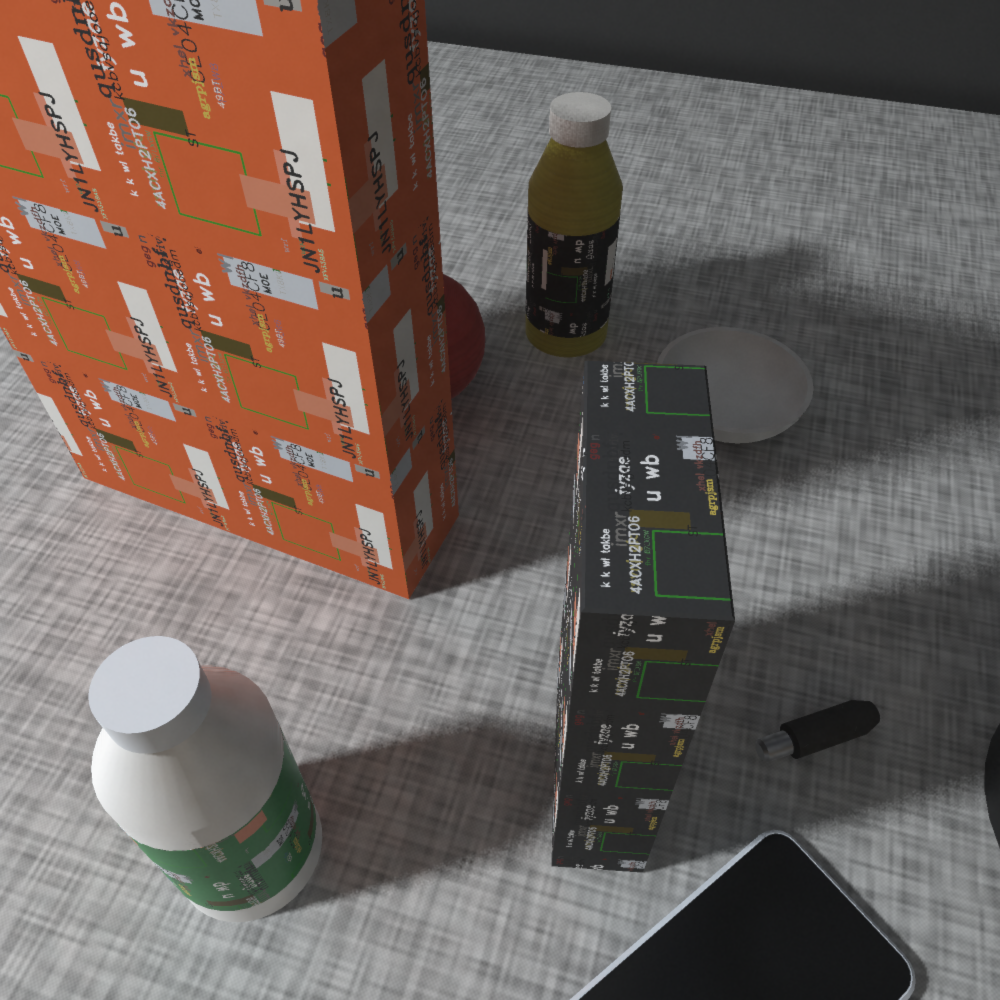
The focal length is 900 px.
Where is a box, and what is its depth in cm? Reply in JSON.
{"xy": [636, 608], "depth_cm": 20.5}
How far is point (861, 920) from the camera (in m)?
0.325
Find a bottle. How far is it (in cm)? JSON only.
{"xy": [202, 779], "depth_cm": 26.0}
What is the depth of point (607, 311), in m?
0.523
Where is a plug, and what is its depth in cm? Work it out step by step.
Pixel: (819, 730)
Opposite edges: (757, 753), (877, 710)
Apparent span = √((877 - 757)² + (753 - 710)²) = 127 px
Actual span ≈ 5.5 cm
Distance from the camera = focal length × actual span / apparent span = 900 × 5.5 / 127 = 39.0 cm
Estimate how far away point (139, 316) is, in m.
0.346
